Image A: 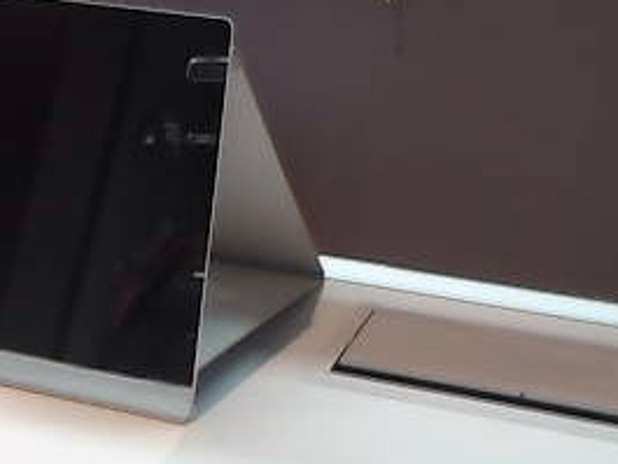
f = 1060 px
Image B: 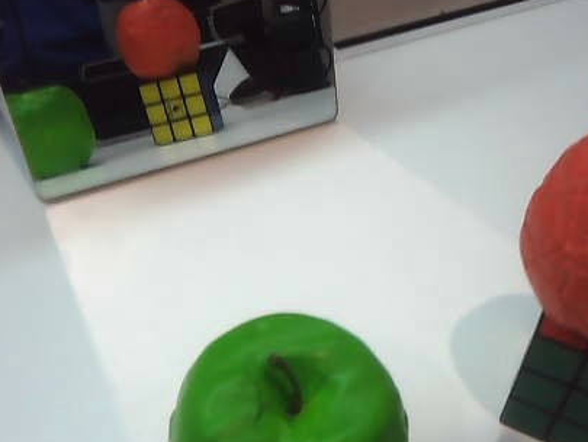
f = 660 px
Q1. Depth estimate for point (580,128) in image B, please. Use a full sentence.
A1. The distance from the camera to point (580,128) in image B is 44.9 cm.

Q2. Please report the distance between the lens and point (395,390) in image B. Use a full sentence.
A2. The distance from the camera to point (395,390) in image B is 21.0 cm.

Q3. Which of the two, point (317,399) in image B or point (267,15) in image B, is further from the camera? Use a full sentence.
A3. Of point (317,399) in image B and point (267,15) in image B, the more distant from the viewpoint is point (267,15) in image B.

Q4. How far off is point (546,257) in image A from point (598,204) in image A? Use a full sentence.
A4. Point (598,204) in image A and point (546,257) in image A are 5.6 cm apart.

